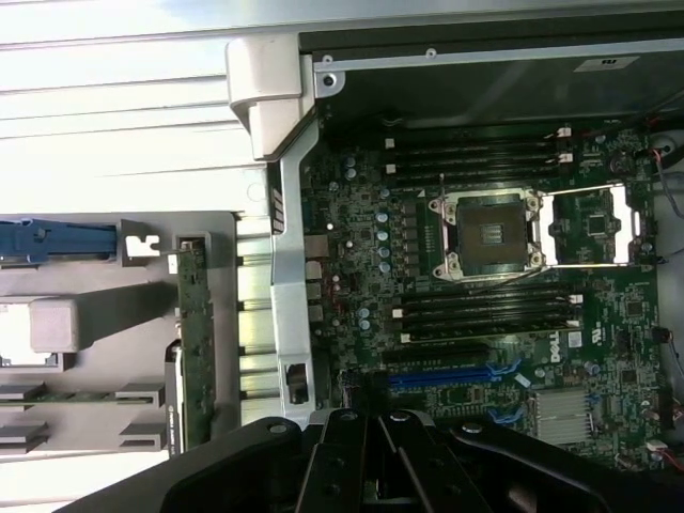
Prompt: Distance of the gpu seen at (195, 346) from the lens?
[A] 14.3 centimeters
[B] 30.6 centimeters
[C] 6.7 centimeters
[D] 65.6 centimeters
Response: B

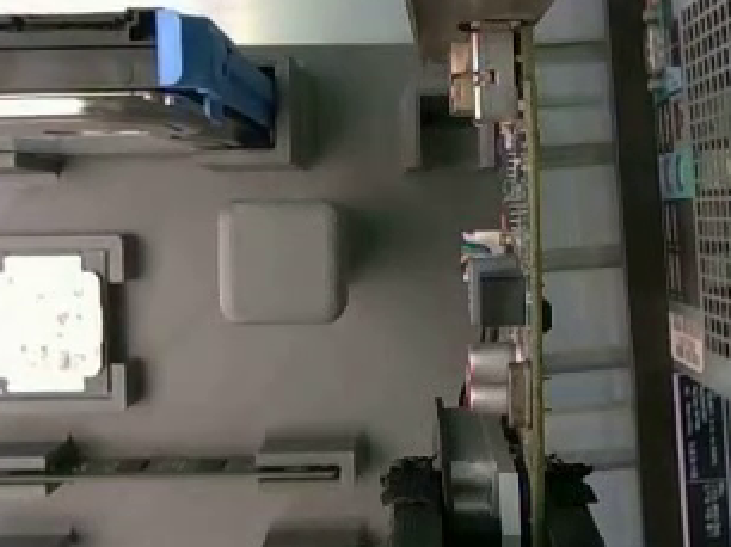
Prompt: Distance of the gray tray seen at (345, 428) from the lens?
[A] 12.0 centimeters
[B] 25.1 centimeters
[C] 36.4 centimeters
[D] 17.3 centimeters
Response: C

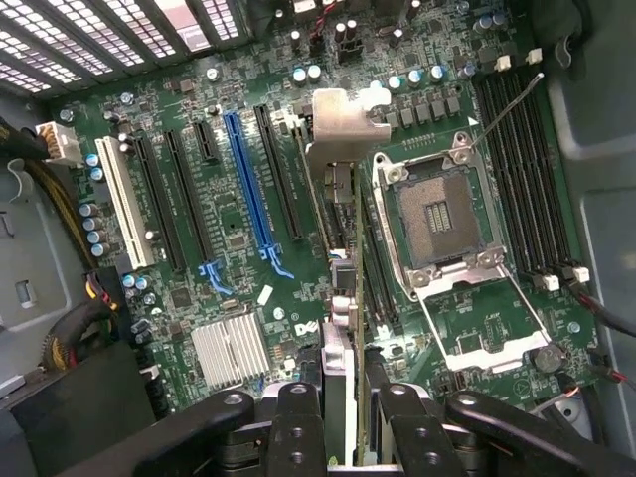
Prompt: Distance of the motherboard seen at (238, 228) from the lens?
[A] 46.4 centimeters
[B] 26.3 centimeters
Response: B

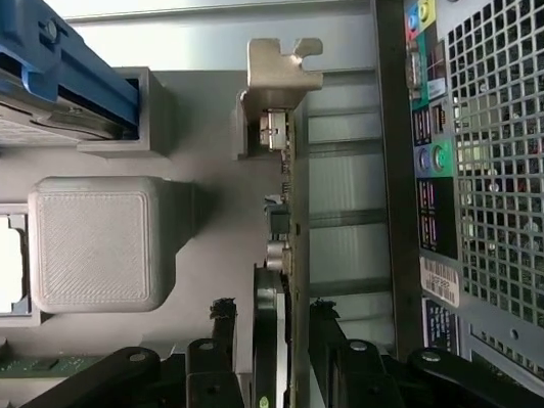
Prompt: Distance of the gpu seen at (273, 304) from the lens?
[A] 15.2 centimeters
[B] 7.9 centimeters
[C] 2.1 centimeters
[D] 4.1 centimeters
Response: A

